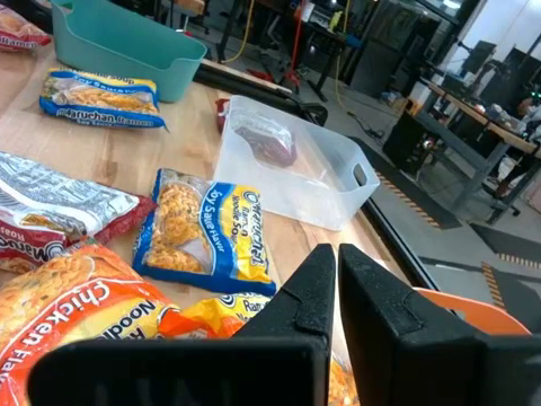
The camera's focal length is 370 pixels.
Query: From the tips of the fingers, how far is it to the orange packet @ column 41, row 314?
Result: Right now, the orange packet @ column 41, row 314 is 0.174 meters from the gripper tips.
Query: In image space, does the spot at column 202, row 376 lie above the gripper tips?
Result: No.
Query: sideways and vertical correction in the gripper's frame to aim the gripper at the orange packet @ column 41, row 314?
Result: To line the gripper up with the orange packet @ column 41, row 314 in its own frame, it should move 0.149 meters to the left and 0.066 meters down.
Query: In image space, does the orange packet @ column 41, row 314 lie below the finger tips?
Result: Yes.
